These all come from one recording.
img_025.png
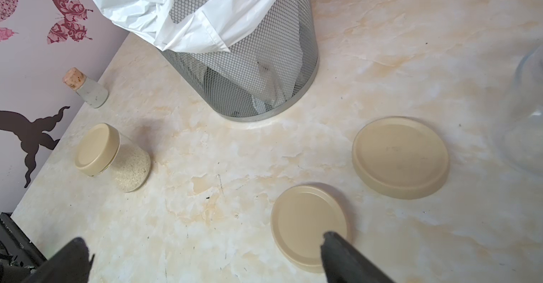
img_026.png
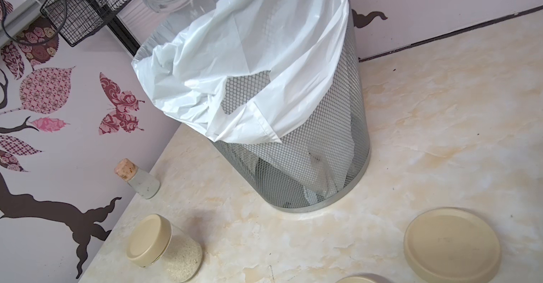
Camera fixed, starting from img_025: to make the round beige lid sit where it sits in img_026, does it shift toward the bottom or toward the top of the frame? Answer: toward the bottom
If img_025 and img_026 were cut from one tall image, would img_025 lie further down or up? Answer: down
